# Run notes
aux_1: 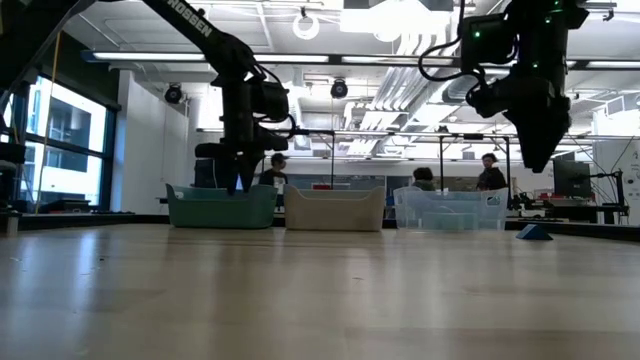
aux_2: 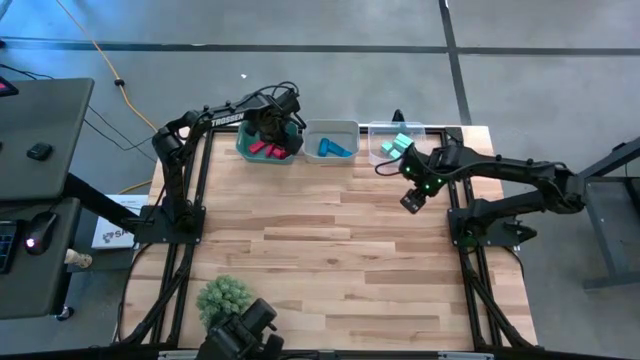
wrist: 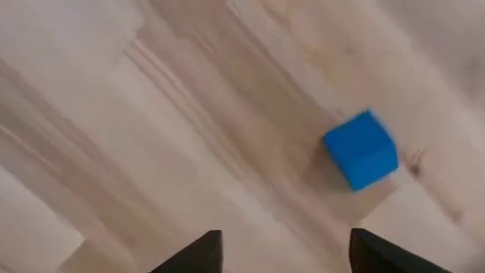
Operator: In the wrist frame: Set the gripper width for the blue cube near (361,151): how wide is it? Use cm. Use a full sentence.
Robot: The real-world width of the blue cube near (361,151) is close to 3.2 cm.
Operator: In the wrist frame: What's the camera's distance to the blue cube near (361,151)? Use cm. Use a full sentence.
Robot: The blue cube near (361,151) appears at a camera distance of 18.4 cm.
